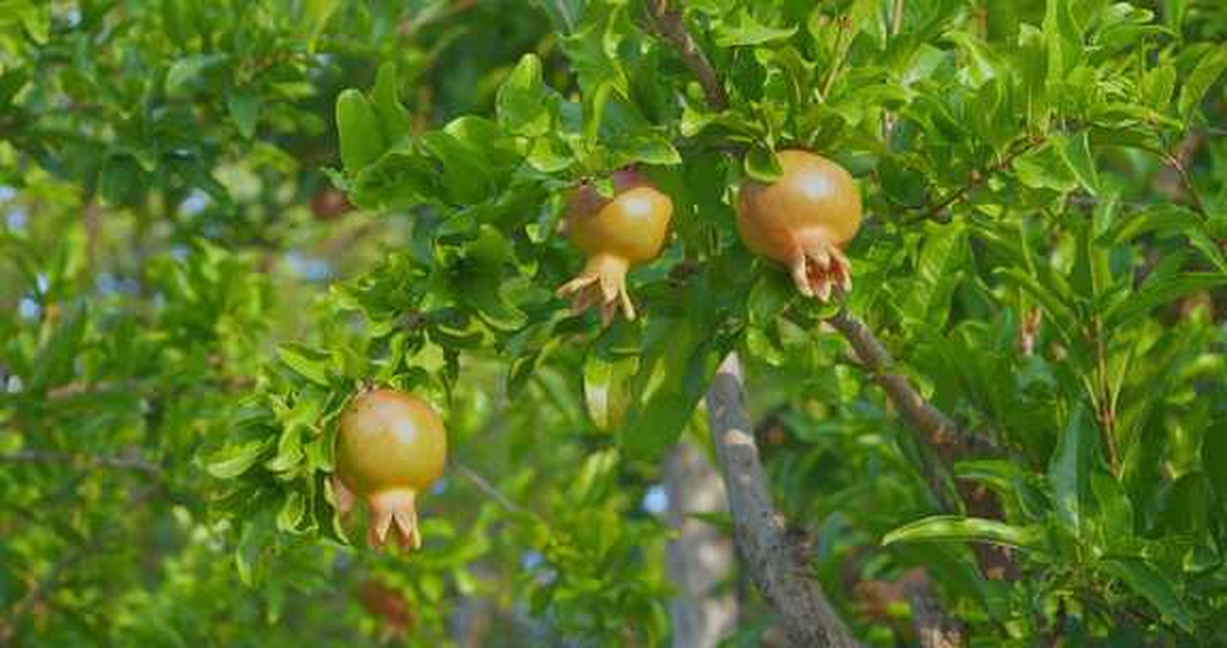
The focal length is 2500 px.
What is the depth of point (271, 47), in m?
1.791
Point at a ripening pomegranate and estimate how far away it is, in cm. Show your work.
Position in the image: (388, 461)
Edge pixels: (382, 544), (390, 391)
Size in the image = √((390 − 382)² + (544 − 391)²) = 153 px
True size ≈ 7.7 cm
Distance = focal length × true size / size in the image = 2500 × 7.7 / 153 = 125.8 cm
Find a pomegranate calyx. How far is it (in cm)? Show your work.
Position in the image: (601, 288)
Edge pixels: (557, 293), (625, 284)
Size in the image = √((625 − 557)² + (293 − 284)²) = 69 px
True size ≈ 3.4 cm
Distance = focal length × true size / size in the image = 2500 × 3.4 / 69 = 123.2 cm
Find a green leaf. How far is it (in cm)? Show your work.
Position in the image: (966, 531)
Edge pixels: (887, 533), (1040, 536)
Size in the image = √((1040 − 887)² + (536 − 533)²) = 153 px
True size ≈ 8.1 cm
Distance = focal length × true size / size in the image = 2500 × 8.1 / 153 = 132.4 cm
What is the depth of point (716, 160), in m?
1.277
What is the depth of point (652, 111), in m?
1.281
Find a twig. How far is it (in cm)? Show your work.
Position in the image: (931, 438)
Edge pixels: (846, 312), (1017, 572)
Size in the image = √((1017 − 846)² + (572 − 312)²) = 311 px
True size ≈ 18.8 cm
Distance = focal length × true size / size in the image = 2500 × 18.8 / 311 = 151.1 cm
